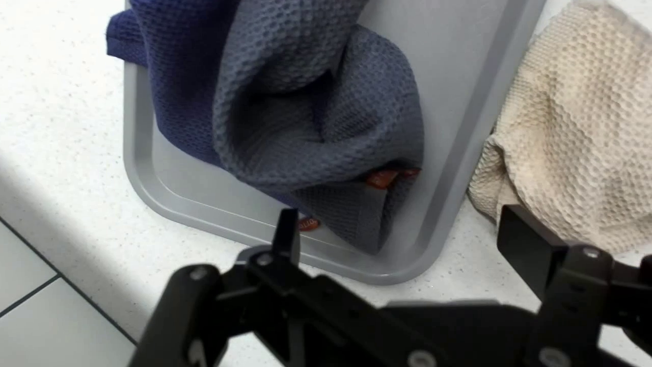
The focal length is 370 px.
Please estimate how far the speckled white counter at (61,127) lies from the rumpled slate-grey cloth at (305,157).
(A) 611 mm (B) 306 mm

(B)

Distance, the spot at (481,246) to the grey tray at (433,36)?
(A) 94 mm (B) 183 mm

(B)

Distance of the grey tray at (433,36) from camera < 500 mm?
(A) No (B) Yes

(B)

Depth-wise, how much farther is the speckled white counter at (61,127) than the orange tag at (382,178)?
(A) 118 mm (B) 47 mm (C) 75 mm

(A)

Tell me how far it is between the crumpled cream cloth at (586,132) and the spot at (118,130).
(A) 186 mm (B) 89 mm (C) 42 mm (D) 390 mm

(D)

